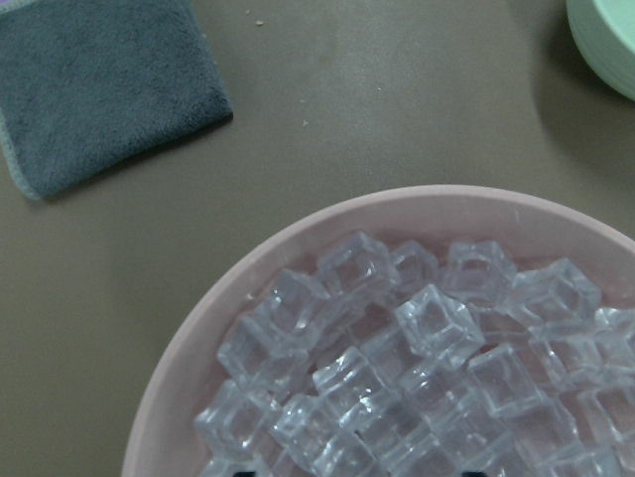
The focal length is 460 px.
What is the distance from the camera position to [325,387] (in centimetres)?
18.5

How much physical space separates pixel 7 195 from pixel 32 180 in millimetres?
27

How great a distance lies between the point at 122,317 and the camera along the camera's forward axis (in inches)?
9.65

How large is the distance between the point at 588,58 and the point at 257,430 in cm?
23.6

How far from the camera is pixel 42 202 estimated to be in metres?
0.26

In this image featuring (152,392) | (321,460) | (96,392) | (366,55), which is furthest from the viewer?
(366,55)

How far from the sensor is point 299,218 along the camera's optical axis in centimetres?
25.0

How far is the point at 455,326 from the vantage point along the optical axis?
0.18 metres

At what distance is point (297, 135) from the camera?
258 millimetres

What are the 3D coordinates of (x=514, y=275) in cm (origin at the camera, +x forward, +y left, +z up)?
(18.2, -7.8, -1.5)

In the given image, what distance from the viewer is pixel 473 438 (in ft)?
0.59

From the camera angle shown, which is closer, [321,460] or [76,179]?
[321,460]

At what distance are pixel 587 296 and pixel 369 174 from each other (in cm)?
12.4

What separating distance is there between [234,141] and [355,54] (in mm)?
86

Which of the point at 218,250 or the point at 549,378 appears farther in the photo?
the point at 218,250

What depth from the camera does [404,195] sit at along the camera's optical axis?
14.7cm

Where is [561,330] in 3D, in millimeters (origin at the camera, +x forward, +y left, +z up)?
(174, -92, -35)

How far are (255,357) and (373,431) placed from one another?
5.7cm

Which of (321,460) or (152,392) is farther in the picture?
(321,460)

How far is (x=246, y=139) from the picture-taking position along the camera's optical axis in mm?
259

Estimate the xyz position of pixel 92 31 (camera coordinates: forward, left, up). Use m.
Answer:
(0.263, 0.130, 0.118)

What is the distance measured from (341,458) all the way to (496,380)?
6.8 centimetres

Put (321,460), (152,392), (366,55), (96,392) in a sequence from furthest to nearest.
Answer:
(366,55), (96,392), (321,460), (152,392)
